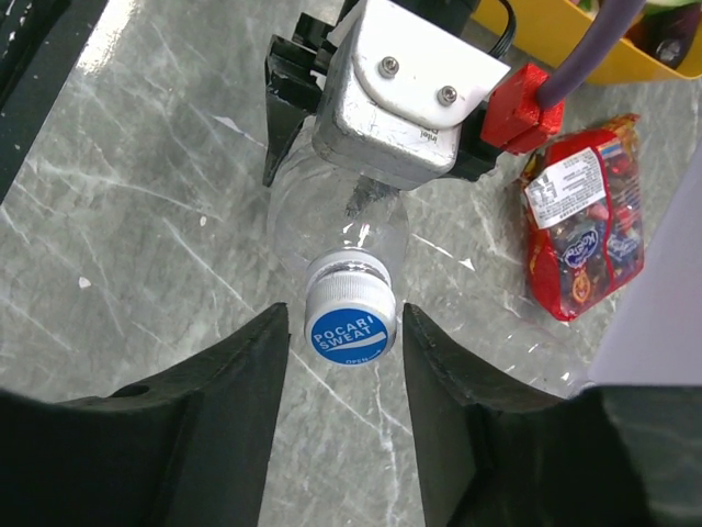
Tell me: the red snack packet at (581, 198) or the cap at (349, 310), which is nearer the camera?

the cap

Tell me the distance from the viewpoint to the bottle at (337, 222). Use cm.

about 16.3 cm

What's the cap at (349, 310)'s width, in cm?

about 2.8 cm

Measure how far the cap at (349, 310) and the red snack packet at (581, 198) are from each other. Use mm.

about 436 mm

